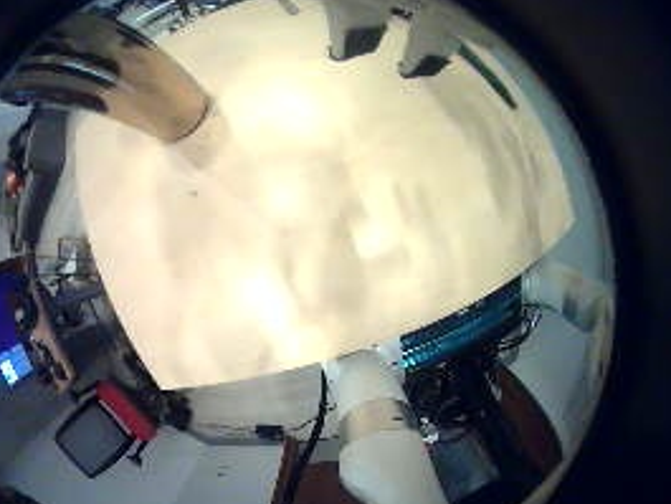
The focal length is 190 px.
**Question:** distance camera the surface at (x=330, y=330)
**Answer:** Approximately 9.8 inches.

**Question:** What's the spatial distance between the surface at (x=198, y=441) and the surface at (x=229, y=401)?
**Answer:** Around 29.0 inches.

**Question:** What's the as-the-crow-flies distance from the surface at (x=398, y=401) to the surface at (x=213, y=439)?
**Answer:** approx 83.1 inches

**Question:** From the camera, how far is the surface at (x=236, y=431)?
**Answer:** 39.1 inches or so.

**Question:** Tell me how far it is between the surface at (x=236, y=431) and the surface at (x=368, y=421).
**Answer:** That's roughly 70.3 inches.

